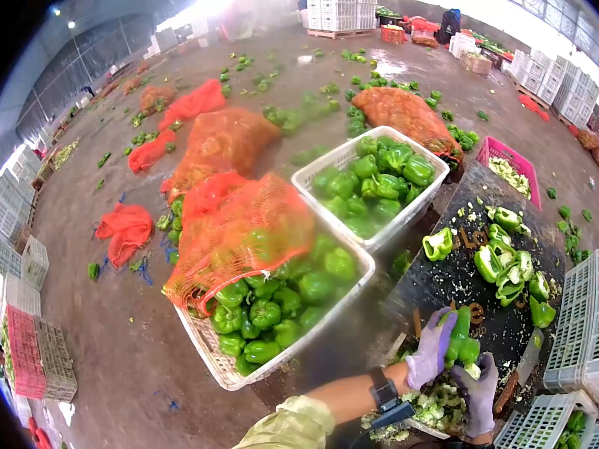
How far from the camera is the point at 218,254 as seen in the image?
0.59 meters

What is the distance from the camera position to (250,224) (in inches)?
22.93

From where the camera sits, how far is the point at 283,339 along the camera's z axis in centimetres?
59.1

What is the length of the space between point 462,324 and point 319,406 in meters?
0.27

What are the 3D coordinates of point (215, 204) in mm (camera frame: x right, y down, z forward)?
(-301, -73, 789)

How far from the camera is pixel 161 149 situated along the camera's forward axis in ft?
4.46

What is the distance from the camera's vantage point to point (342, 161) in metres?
0.87

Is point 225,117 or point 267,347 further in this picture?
point 225,117

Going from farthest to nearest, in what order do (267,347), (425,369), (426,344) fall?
1. (267,347)
2. (426,344)
3. (425,369)

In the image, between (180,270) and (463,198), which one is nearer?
(180,270)

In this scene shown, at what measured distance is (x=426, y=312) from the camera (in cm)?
45.3

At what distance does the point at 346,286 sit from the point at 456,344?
1.183 ft

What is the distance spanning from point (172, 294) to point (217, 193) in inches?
16.28

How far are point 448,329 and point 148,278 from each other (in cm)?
115.7

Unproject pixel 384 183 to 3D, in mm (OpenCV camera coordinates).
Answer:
(270, -135, 695)

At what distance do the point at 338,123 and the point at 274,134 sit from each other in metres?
0.48

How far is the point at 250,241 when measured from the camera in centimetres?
52.2

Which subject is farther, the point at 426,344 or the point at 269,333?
the point at 269,333

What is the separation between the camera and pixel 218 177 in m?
0.81

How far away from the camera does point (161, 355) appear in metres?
0.74

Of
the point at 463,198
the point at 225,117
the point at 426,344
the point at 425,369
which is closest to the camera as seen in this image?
the point at 425,369

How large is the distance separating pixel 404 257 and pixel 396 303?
33.8 cm

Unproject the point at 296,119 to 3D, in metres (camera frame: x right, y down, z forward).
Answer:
(-0.033, -0.679, 1.377)
